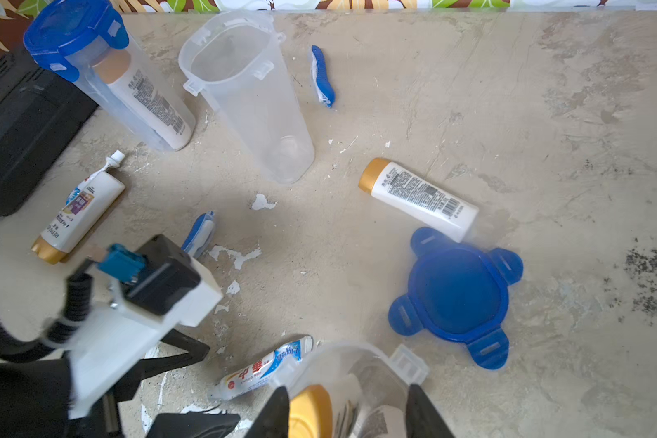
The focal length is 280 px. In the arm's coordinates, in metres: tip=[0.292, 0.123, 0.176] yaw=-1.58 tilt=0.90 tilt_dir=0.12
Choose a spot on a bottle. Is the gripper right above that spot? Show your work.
Bottle: pixel (309, 420)
Where the gripper would land: (376, 388)
Gap right in the picture ≈ -0.016 m
Gap up in the picture ≈ -0.007 m
Picture right, in the arm's axes = (cos(yaw), sin(yaw)) = (cos(-1.58), sin(-1.58)) = (-0.009, -1.000)
Picture up, in the arm's axes = (-sin(yaw), cos(yaw)) = (1.000, -0.009)
Move = gap right × picture right + gap up × picture up = -0.016 × (-0.009, -1.000) + (-0.007) × (1.000, -0.009) = (-0.007, 0.016) m
Goal = tip + move = (0.292, 0.123) + (-0.007, 0.016) = (0.285, 0.139) m
Distance to move = √((-0.007)² + 0.016²) = 0.017 m
Lined up (within 0.02 m)? 0.017 < 0.02, so yes
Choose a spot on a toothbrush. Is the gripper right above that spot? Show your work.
Toothbrush: pixel (325, 93)
Where the gripper would land: (376, 388)
Gap right in the picture ≈ -0.050 m
Gap up in the picture ≈ 0.319 m
Picture right, in the arm's axes = (cos(yaw), sin(yaw)) = (cos(-1.58), sin(-1.58)) = (-0.009, -1.000)
Picture up, in the arm's axes = (-sin(yaw), cos(yaw)) = (1.000, -0.009)
Move = gap right × picture right + gap up × picture up = -0.050 × (-0.009, -1.000) + 0.319 × (1.000, -0.009) = (0.319, 0.047) m
Goal = tip + move = (0.292, 0.123) + (0.319, 0.047) = (0.611, 0.170) m
Distance to move = √(0.319² + 0.047²) = 0.322 m
Lined up (within 0.02 m)? 0.322 ≥ 0.02, so no
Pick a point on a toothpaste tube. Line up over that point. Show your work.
Toothpaste tube: pixel (245, 380)
Where the gripper would land: (376, 388)
Gap right in the picture ≈ -0.114 m
Gap up in the picture ≈ 0.005 m
Picture right, in the arm's axes = (cos(yaw), sin(yaw)) = (cos(-1.58), sin(-1.58)) = (-0.009, -1.000)
Picture up, in the arm's axes = (-sin(yaw), cos(yaw)) = (1.000, -0.009)
Move = gap right × picture right + gap up × picture up = -0.114 × (-0.009, -1.000) + 0.005 × (1.000, -0.009) = (0.006, 0.114) m
Goal = tip + move = (0.292, 0.123) + (0.006, 0.114) = (0.298, 0.237) m
Distance to move = √(0.006² + 0.114²) = 0.114 m
Lined up already (within 0.02 m)? 0.114 ≥ 0.02, so no
